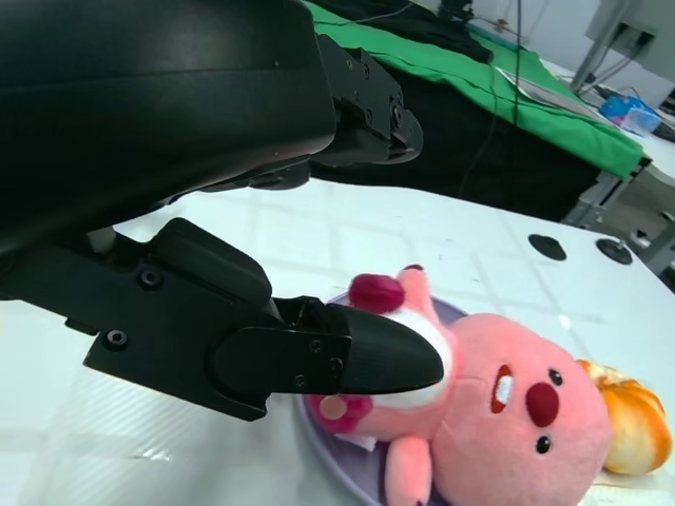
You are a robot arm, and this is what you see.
Query: So which is further, the spot at pixel (596,266) or the spot at pixel (514,465)?
Result: the spot at pixel (596,266)
Query: camera distance: the spot at pixel (592,478) less than the spot at pixel (466,183)? True or false?
Result: true
Query: How far does the camera sit from the spot at pixel (246,463), in m?
Result: around 0.252 m
